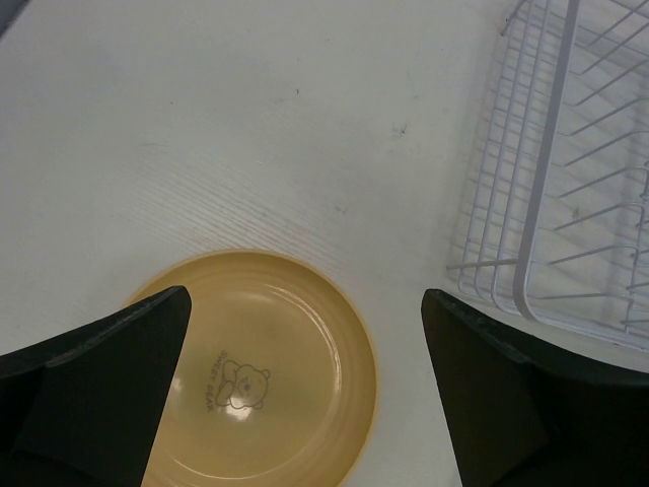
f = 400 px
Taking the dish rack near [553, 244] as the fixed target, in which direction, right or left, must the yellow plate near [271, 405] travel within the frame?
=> right
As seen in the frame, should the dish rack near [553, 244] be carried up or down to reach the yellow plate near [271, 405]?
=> down
